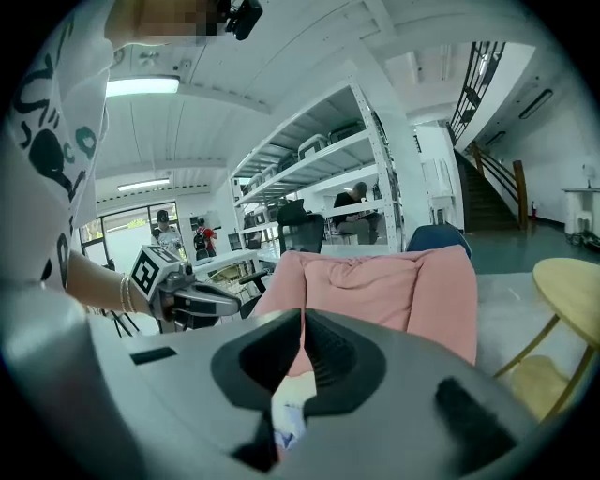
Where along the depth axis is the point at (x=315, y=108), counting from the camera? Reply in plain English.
Somewhere near 0.86 m.
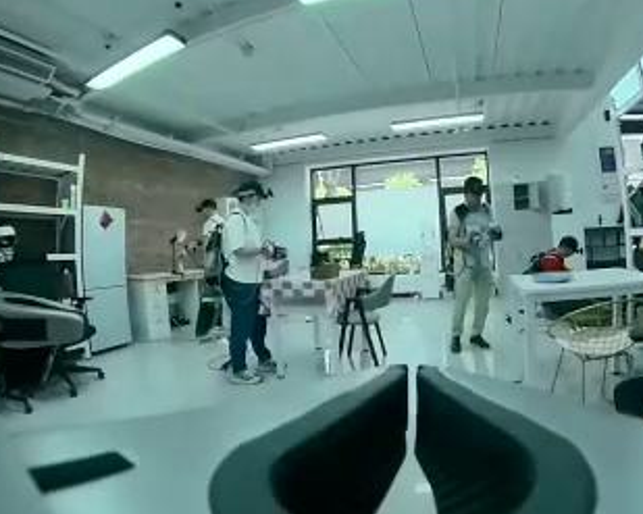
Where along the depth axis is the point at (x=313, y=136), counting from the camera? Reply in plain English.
Somewhere near 4.24 m.
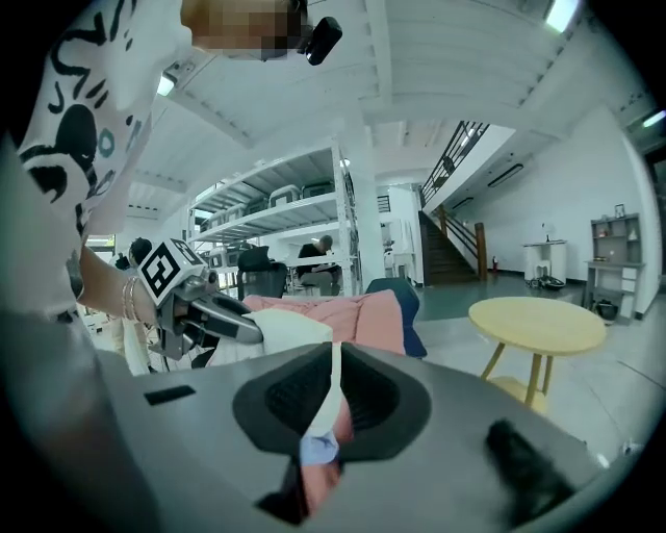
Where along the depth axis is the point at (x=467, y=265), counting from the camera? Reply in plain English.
Somewhere near 3.23 m.
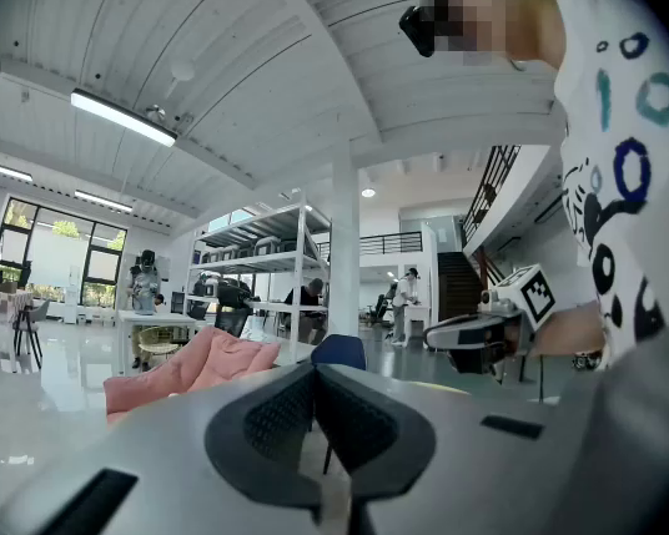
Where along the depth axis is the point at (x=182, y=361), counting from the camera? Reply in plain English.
Somewhere near 0.78 m.
